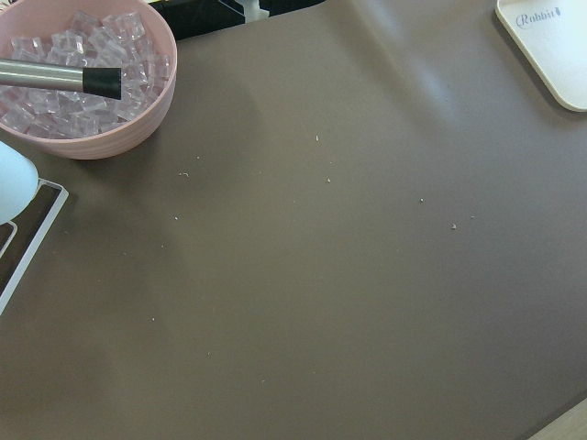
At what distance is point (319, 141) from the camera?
0.526 m

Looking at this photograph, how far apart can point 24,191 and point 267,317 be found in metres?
0.252

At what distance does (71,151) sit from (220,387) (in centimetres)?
27.4

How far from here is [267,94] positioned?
54.4cm

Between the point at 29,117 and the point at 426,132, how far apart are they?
45.2 centimetres

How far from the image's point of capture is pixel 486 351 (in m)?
0.451

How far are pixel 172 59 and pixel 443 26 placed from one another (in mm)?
403

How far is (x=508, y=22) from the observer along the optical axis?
0.629 m

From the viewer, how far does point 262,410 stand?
0.409 m

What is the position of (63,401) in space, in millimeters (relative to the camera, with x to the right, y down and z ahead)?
(-214, 167, 395)

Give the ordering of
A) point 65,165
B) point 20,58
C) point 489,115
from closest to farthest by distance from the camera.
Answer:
point 20,58 → point 65,165 → point 489,115

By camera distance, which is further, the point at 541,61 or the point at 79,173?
the point at 541,61

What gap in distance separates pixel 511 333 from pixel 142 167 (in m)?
0.449

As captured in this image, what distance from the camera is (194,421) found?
1.311ft

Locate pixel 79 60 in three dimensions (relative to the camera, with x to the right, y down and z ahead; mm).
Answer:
(-230, -174, 456)

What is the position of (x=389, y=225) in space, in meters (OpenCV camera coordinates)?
(0.110, 0.004, 0.493)

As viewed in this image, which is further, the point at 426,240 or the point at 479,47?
the point at 479,47

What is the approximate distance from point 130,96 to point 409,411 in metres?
0.435

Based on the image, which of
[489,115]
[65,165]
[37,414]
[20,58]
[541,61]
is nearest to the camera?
[37,414]

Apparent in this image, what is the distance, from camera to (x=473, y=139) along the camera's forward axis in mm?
550

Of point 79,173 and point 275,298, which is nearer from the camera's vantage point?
point 275,298

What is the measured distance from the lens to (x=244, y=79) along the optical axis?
1.804ft

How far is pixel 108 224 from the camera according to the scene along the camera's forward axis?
46.2cm
